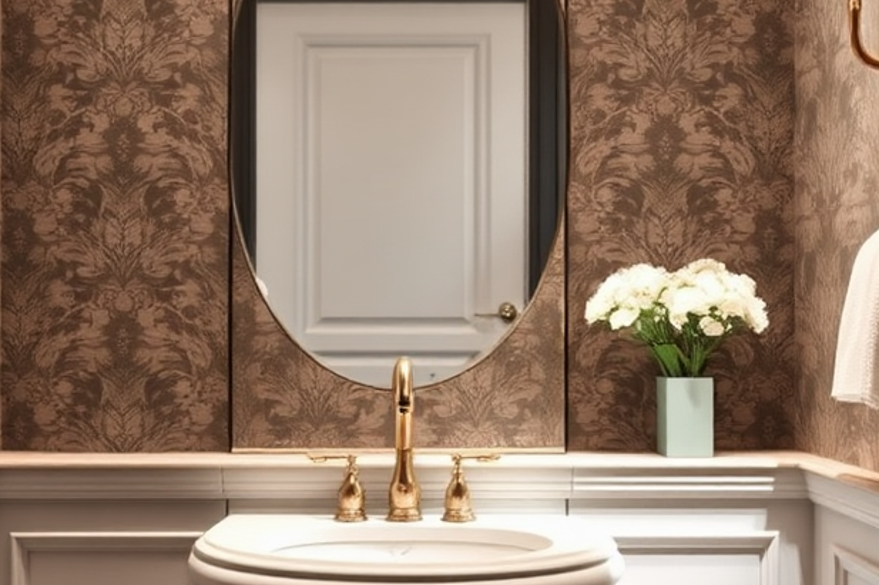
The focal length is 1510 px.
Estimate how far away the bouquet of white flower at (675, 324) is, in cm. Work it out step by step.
Endpoints: (585, 317), (768, 317)
Physical size ≈ 32.4 cm
Apparent size = 768 - 585 = 183 px
Depth = focal length × physical size / apparent size = 1510 × 32.4 / 183 = 267.3 cm
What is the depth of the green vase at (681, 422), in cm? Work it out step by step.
Endpoints: (684, 376), (684, 459)
Physical size ≈ 14.8 cm
Apparent size = 459 - 376 = 83 px
Depth = focal length × physical size / apparent size = 1510 × 14.8 / 83 = 269.3 cm
